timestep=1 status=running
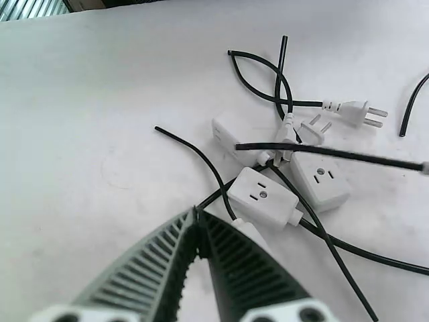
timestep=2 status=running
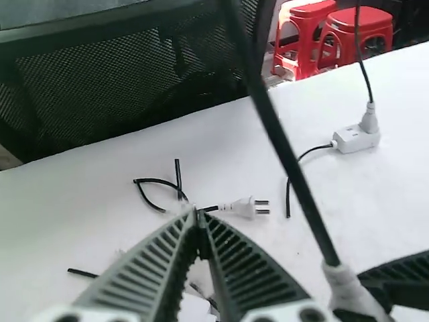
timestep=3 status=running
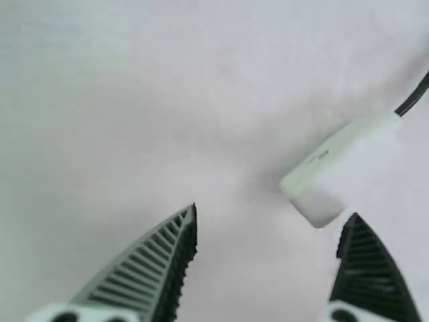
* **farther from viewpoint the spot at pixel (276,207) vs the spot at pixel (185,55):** spot at pixel (276,207)
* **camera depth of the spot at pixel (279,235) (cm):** 16
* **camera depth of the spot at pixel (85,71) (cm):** 13
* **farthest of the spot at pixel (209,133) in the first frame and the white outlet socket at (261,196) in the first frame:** spot at pixel (209,133) in the first frame
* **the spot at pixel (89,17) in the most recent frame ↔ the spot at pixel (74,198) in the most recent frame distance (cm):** 9
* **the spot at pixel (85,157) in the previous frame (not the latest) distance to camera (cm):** 35
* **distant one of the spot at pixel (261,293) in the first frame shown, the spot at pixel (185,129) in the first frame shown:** spot at pixel (185,129) in the first frame shown
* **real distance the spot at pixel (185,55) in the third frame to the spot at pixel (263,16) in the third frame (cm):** 3
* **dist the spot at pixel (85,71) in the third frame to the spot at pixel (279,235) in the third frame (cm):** 12
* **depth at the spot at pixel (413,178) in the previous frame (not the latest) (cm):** 29
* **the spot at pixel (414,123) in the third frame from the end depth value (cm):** 24
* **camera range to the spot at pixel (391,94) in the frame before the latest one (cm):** 38
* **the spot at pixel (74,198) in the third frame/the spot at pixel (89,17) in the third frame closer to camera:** spot at pixel (89,17) in the third frame
